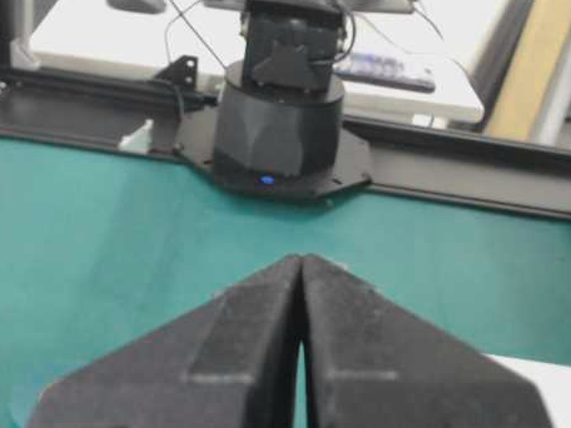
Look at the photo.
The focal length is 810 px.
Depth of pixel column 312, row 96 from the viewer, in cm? 77.1 centimetres
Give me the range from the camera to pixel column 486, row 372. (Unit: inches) 3.6 inches
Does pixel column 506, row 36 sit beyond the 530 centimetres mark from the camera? no
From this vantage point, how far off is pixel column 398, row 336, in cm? 10.3 centimetres
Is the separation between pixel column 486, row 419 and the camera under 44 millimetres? no
